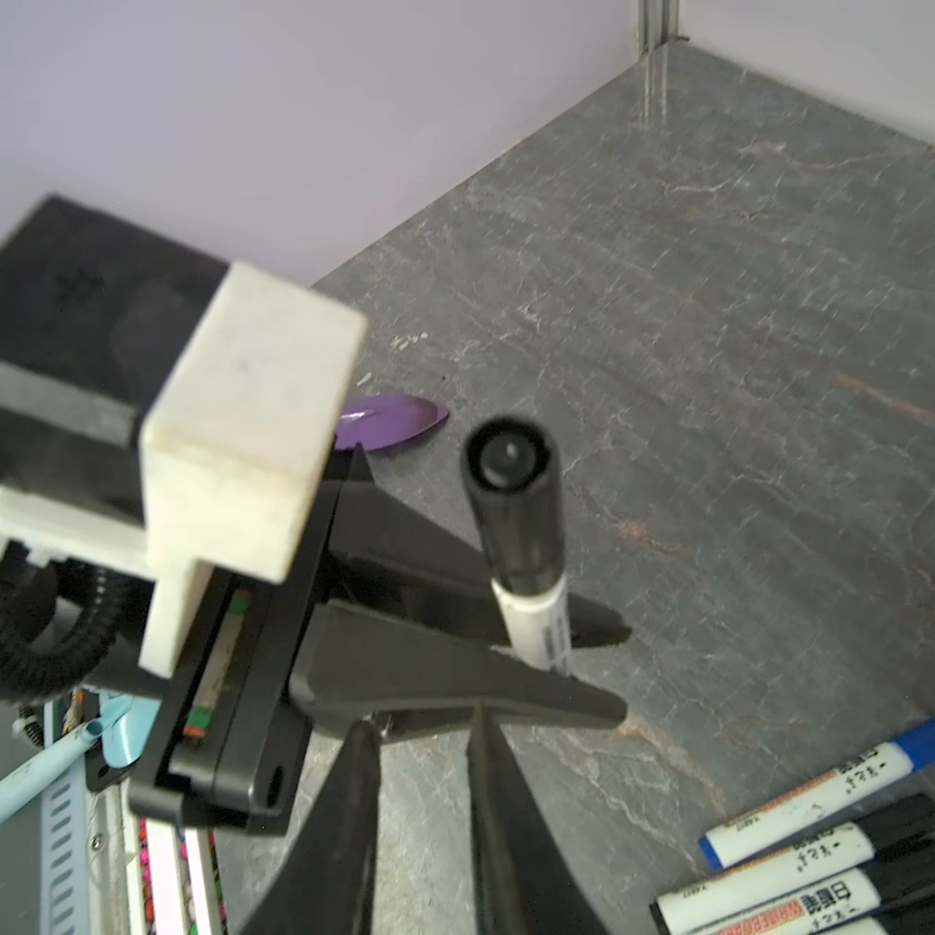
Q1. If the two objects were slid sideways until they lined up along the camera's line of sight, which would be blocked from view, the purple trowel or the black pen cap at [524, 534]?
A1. The purple trowel.

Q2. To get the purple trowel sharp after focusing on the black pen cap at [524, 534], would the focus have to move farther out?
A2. Yes.

